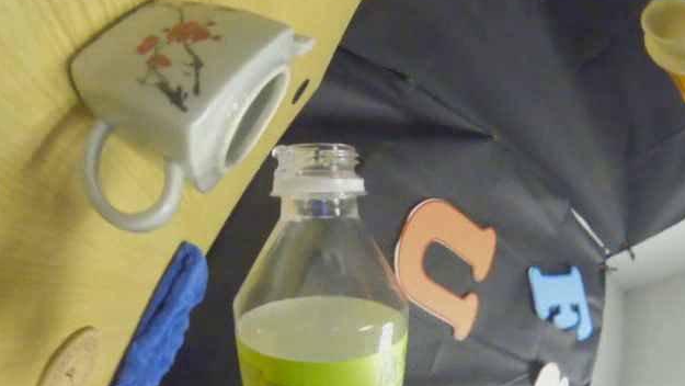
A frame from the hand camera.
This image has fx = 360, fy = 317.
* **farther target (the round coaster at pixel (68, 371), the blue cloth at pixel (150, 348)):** blue cloth
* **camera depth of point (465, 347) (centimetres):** 76.3
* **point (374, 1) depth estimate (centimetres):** 75.3
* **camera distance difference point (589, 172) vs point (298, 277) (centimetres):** 92.8
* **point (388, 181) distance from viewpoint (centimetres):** 85.5
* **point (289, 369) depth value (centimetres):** 9.2
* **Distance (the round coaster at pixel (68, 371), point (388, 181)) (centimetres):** 77.2
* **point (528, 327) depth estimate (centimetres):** 90.2
